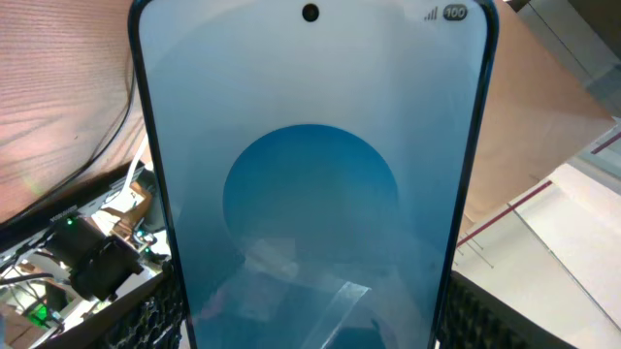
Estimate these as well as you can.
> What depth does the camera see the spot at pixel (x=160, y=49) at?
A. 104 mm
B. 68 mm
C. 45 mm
B
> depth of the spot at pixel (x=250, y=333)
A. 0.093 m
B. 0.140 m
A
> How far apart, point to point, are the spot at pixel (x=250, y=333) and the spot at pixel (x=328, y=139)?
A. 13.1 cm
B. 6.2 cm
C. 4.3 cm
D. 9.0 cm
B
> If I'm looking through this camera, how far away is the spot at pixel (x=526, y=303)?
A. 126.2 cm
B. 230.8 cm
B
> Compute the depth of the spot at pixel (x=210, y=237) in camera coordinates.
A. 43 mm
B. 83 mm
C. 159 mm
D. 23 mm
B
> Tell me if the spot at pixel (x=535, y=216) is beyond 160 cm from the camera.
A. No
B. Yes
B
